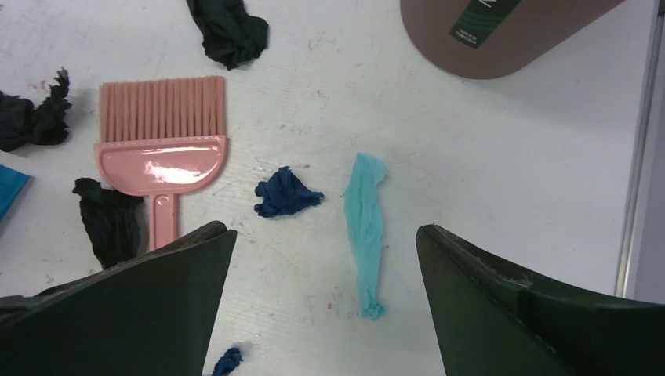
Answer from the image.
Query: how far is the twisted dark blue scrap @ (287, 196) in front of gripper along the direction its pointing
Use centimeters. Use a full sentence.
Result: The remaining forward travel before the fingers are even with the twisted dark blue scrap @ (287, 196) is 11 cm.
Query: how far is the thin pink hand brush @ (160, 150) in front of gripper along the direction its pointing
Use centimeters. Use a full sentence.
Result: The remaining forward travel before the fingers are even with the thin pink hand brush @ (160, 150) is 15 cm.
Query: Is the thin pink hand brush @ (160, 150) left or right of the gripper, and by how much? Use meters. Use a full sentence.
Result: The arm's lateral step to align the jaws with the thin pink hand brush @ (160, 150) is 0.16 m to the left.
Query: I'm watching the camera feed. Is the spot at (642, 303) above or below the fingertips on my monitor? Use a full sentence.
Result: In the 2D image, the spot at (642, 303) is below the fingertips.
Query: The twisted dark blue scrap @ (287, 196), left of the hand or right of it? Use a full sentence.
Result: The lateral correction needed for the twisted dark blue scrap @ (287, 196) is to the left.
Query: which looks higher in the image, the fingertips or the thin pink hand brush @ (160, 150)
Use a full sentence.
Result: The thin pink hand brush @ (160, 150) is higher in the image.
